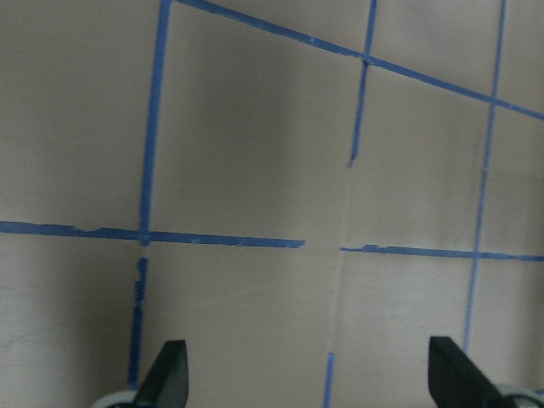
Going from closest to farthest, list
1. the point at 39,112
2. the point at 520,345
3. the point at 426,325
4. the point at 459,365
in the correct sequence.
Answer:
the point at 459,365, the point at 39,112, the point at 426,325, the point at 520,345

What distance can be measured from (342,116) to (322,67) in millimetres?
63

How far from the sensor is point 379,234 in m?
0.528

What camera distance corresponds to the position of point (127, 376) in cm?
40.6

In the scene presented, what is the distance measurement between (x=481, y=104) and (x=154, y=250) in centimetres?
51.0

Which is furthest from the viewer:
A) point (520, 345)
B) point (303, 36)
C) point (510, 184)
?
point (520, 345)

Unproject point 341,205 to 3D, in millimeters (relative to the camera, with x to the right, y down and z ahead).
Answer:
(85, 0, 499)

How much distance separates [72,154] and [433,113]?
1.501 feet

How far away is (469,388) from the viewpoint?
11.3 centimetres

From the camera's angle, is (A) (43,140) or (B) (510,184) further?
(B) (510,184)

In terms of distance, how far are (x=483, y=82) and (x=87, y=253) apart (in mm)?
580

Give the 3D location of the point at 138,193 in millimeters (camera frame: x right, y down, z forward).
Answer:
(-137, -12, 395)

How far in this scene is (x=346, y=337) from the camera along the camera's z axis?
519mm

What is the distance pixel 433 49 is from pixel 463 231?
0.268 metres

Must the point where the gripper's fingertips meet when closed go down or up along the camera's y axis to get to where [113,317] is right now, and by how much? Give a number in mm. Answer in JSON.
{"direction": "down", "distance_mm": 55}

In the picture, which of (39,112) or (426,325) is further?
(426,325)

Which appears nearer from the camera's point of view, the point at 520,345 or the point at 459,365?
the point at 459,365

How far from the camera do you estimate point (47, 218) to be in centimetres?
36.4

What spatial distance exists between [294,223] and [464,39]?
37.0 centimetres

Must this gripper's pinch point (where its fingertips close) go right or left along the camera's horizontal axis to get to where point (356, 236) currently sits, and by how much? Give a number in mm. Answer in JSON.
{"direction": "right", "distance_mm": 94}

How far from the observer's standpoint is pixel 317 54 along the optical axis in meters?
0.466

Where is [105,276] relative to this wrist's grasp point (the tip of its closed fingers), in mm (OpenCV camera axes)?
(-179, 13, 229)

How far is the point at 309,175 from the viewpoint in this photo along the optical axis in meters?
0.476

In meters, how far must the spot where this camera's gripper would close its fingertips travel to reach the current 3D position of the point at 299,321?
0.338

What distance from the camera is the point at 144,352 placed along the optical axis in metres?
0.412

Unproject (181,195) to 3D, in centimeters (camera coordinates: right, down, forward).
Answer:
(-9.7, -1.0, 41.4)

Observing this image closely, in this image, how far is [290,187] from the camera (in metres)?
0.466
